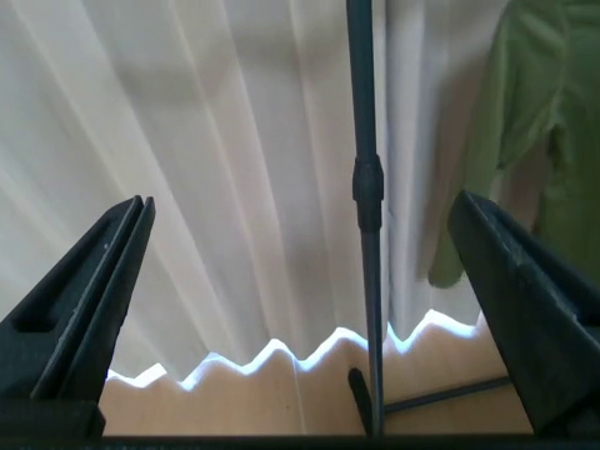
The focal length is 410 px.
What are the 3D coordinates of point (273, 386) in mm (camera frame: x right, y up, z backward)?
(-79, -457, -1147)

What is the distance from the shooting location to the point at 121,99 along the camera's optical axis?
22.36 inches

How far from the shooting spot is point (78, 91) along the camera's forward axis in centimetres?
58.2

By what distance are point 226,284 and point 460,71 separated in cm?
61.8

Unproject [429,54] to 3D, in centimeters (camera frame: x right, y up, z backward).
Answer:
(19.0, 25.5, -61.7)

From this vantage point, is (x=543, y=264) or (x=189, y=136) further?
(x=189, y=136)

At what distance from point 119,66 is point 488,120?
510 millimetres

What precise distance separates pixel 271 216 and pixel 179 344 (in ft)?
1.715

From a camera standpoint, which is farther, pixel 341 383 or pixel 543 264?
pixel 341 383

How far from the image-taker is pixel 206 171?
718 millimetres

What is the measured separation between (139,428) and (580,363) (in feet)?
4.117

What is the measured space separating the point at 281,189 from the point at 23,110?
1.436ft

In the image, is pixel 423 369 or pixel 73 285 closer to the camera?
pixel 73 285

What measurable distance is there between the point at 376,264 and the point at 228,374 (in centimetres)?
83.6

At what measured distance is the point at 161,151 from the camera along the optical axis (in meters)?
0.643

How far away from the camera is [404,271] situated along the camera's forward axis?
0.945m

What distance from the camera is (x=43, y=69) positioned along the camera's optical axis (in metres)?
0.560

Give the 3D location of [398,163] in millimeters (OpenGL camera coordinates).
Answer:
(173, 113, -745)

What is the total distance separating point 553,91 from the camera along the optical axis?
0.495 metres

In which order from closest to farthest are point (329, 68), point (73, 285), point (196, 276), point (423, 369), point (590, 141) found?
point (73, 285) → point (590, 141) → point (329, 68) → point (196, 276) → point (423, 369)

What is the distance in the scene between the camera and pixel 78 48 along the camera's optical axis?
523 mm

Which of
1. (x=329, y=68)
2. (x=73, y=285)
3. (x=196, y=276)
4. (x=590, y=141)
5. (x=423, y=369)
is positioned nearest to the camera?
(x=73, y=285)

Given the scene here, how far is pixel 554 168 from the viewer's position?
54.8 centimetres
